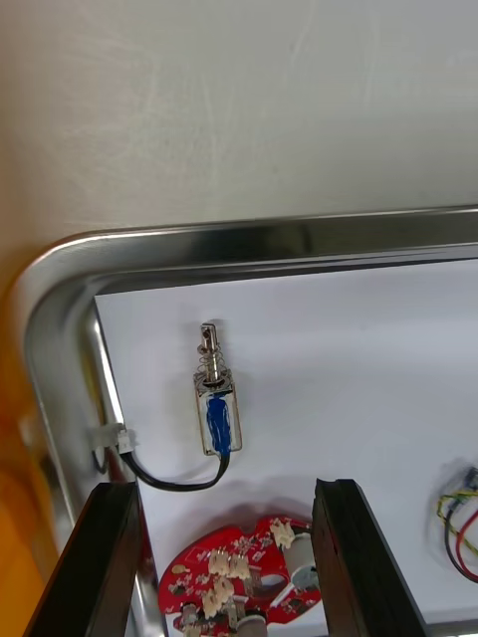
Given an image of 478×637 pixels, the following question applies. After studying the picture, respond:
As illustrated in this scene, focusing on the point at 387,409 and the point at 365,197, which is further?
the point at 387,409

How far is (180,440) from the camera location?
16.7 centimetres

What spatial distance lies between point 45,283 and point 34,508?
11.6 cm

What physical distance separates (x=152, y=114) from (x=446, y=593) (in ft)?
0.895

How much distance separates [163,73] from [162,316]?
8.1 centimetres

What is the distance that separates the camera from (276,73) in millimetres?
124

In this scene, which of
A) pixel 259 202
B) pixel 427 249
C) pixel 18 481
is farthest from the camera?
pixel 18 481

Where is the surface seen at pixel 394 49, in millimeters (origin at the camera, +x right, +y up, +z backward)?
(53, 83, -124)

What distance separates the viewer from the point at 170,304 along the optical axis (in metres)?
0.145

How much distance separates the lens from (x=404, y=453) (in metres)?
0.175

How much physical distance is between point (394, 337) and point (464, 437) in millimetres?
64

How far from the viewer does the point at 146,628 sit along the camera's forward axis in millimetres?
202

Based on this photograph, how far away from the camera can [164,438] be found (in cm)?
16.6

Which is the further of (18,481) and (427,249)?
(18,481)

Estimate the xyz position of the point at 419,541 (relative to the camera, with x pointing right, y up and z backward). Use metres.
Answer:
(0.096, -0.118, -0.195)

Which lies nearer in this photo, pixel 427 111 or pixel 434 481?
pixel 427 111

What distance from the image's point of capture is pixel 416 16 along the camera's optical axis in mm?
121

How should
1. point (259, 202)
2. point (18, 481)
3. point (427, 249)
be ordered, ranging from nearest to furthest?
point (427, 249) → point (259, 202) → point (18, 481)

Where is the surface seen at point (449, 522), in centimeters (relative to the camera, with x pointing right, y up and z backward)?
(10.8, -10.5, -19.0)

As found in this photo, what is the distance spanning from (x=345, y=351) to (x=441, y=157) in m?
0.078

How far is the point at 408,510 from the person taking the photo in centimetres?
18.7

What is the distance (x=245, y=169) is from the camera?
0.133 meters

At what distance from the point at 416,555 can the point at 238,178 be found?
0.206 metres
